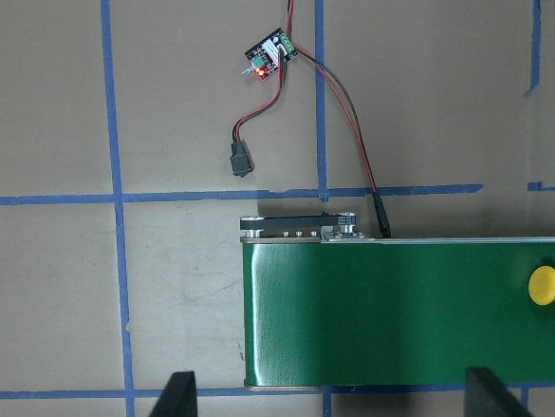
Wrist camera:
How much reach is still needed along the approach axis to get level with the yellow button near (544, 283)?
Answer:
Something like 27.5 centimeters.
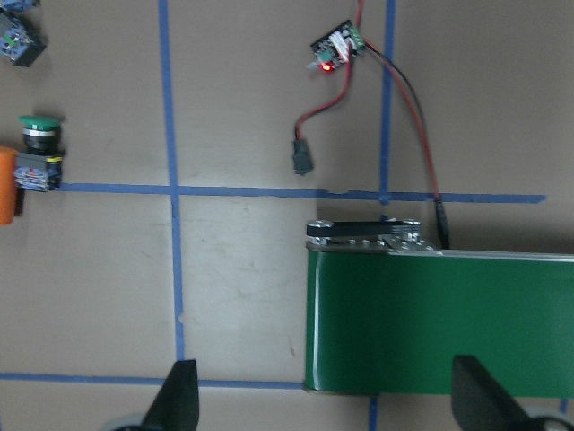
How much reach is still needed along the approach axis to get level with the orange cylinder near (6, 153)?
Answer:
Something like 28.7 centimeters.
